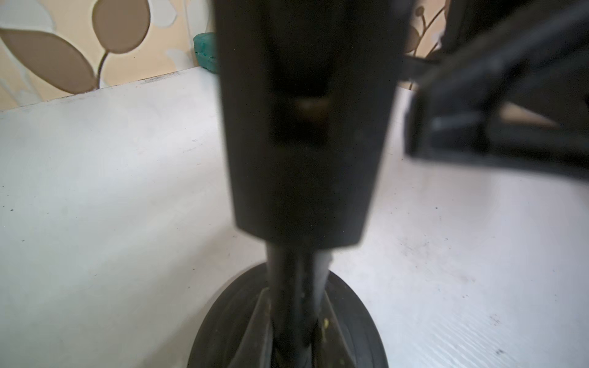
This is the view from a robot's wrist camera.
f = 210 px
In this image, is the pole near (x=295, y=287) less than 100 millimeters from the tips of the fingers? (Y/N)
Y
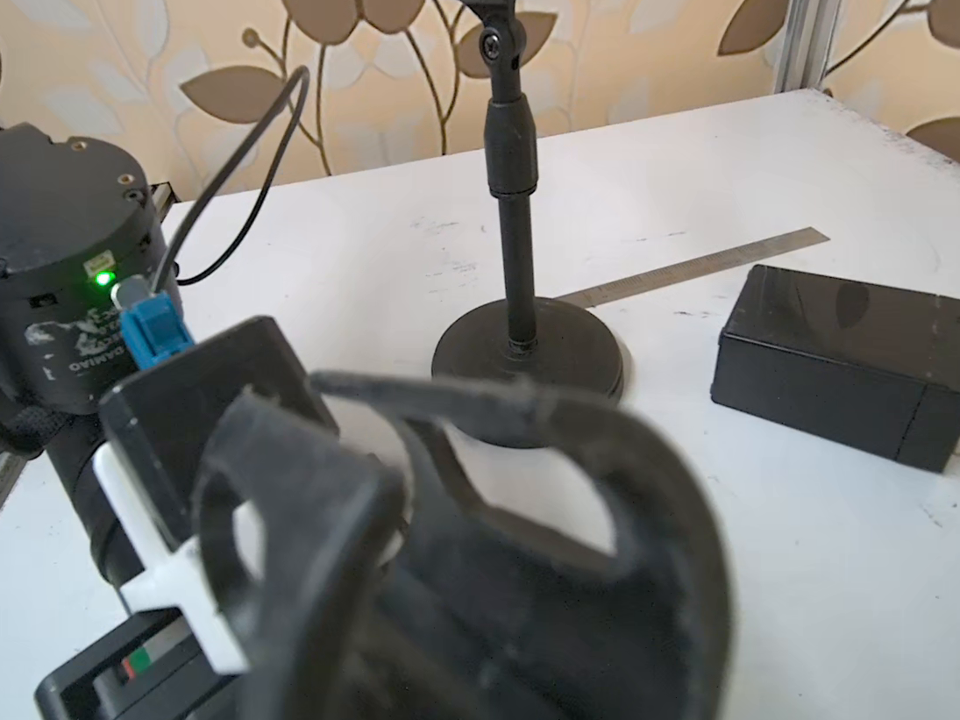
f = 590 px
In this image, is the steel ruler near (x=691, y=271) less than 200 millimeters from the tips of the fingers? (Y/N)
N
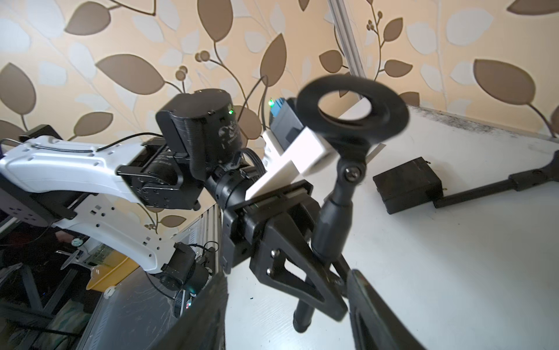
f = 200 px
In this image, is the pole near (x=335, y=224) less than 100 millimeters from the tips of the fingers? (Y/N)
Y
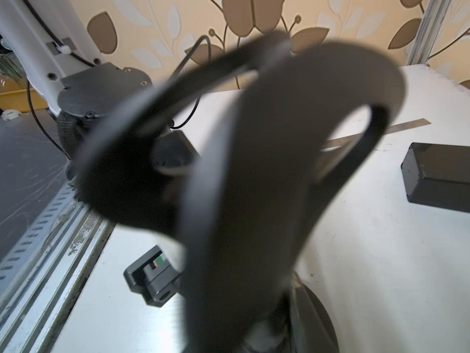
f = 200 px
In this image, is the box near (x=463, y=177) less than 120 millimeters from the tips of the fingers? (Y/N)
N
